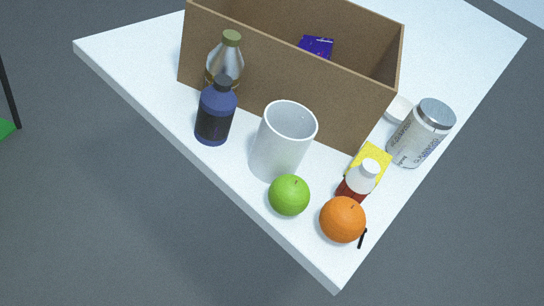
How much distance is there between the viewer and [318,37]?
2.759 feet

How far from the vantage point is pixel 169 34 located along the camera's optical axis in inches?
32.77

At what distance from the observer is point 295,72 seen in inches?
25.60

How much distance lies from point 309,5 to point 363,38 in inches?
5.46

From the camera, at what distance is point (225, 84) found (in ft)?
1.909

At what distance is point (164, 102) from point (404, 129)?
455 mm

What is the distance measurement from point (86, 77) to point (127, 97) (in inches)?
50.18

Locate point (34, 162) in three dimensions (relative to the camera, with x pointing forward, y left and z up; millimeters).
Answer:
(1434, 902, -36)

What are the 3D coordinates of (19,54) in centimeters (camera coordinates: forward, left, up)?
(176.1, 118.2, 45.8)

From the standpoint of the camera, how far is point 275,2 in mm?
840

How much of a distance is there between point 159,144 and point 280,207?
3.934 feet

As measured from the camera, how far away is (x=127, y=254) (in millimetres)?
1307

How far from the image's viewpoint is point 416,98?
0.946 meters

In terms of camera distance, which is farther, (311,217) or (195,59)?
(195,59)

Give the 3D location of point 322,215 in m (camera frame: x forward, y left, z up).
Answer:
(0.580, -0.077, -0.096)

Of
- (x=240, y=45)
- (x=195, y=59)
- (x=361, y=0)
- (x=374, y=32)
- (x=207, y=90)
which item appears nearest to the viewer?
(x=207, y=90)

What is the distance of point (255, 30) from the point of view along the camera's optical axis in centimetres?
62.1

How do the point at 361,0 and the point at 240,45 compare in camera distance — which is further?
the point at 361,0

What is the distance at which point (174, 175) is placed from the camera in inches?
61.85

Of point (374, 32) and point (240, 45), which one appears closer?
point (240, 45)

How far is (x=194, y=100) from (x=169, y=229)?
2.703 feet

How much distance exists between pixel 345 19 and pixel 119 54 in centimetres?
47.8

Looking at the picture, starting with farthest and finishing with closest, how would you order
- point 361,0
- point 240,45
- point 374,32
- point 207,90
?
point 361,0
point 374,32
point 240,45
point 207,90
